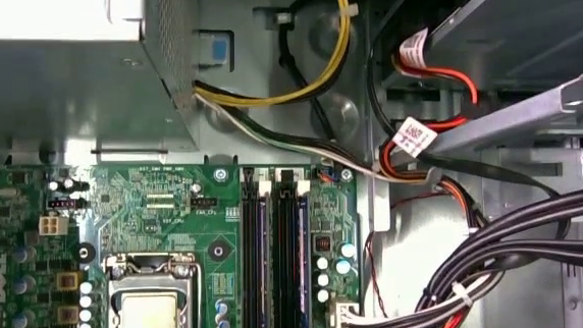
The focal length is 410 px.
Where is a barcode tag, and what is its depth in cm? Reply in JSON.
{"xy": [414, 138], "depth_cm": 16.5}
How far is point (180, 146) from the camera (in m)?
0.221
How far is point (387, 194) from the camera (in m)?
0.241
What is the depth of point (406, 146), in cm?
17.6
